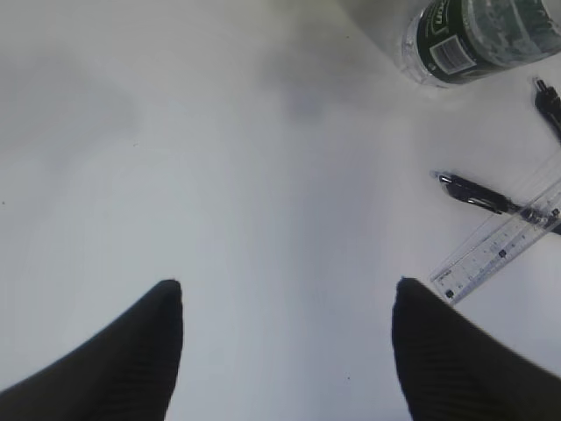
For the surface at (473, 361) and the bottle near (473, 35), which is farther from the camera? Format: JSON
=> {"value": "bottle near (473, 35)"}
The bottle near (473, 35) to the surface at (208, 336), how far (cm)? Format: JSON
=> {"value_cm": 25.4}
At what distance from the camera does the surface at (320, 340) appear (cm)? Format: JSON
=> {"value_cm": 32.1}
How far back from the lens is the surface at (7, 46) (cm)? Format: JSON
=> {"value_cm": 27.8}
